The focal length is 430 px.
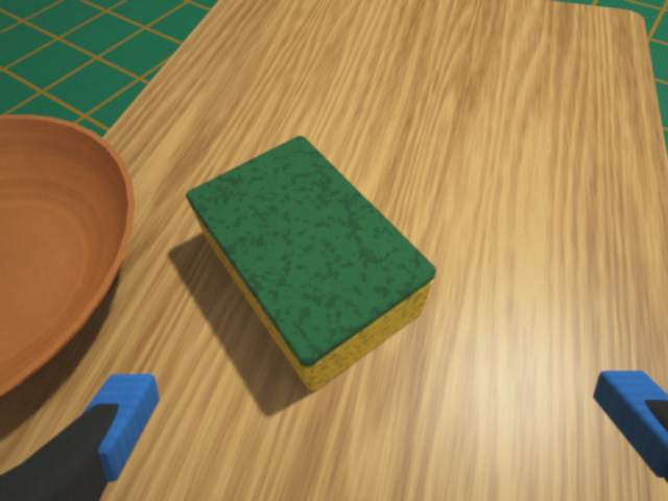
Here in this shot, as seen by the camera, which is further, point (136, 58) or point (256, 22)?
point (256, 22)

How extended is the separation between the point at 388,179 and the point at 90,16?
0.301 metres

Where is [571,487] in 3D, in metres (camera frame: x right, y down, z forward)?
(0.089, 0.089, 0.160)

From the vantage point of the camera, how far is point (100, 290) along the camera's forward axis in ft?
0.562

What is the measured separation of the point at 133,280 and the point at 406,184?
15.5 cm

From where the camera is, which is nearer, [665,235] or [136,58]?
[665,235]

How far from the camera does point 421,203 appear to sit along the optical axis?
0.237 metres

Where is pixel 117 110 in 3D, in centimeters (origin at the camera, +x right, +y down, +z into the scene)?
(-14.7, -9.5, 28.9)

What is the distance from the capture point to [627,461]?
16.5 centimetres

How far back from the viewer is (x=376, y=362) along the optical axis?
7.42 inches

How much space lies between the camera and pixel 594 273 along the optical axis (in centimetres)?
21.0

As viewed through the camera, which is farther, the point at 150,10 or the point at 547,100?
the point at 150,10

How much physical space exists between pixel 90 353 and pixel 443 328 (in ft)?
0.530

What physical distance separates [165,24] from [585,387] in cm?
38.0

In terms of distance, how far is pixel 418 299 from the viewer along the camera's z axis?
0.178 metres

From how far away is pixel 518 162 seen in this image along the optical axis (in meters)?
0.252

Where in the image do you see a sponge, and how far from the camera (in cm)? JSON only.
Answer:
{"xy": [312, 257], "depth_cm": 17.3}

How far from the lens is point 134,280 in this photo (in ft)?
0.704
